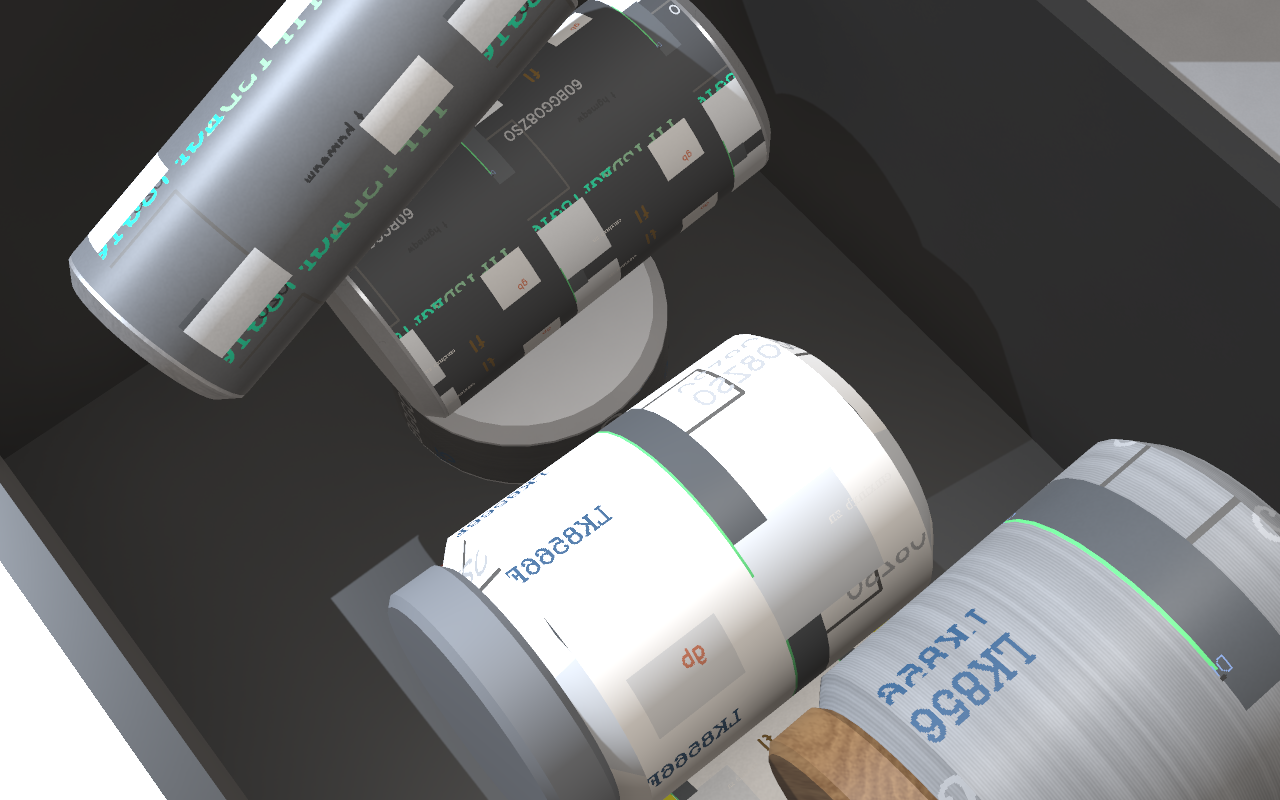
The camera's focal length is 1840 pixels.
Would you say the jar near [669, 579] sits under 28 centimeters away from the camera?
(1) No
(2) Yes
1
Would you say pixel [389, 254] sits under 90 centimeters away from the camera?
(1) Yes
(2) No
1
Would you say the can near [556, 196] sits under 20 centimeters away from the camera?
(1) Yes
(2) No
2
Would you say pixel [646, 377] sits under 20 centimeters away from the camera?
(1) No
(2) Yes
1
Would you say pixel [483, 505] sits under 40 centimeters away from the camera?
(1) Yes
(2) No
2
Would you say pixel [875, 613] sits under 21 centimeters away from the camera?
(1) No
(2) Yes
1
Report the depth value at pixel [564, 106].
(1) 206 centimeters
(2) 99 centimeters
(3) 48 centimeters
3
What is the depth value of pixel [1093, 741]?
(1) 68 centimeters
(2) 19 centimeters
(3) 10 centimeters
(4) 36 centimeters
4
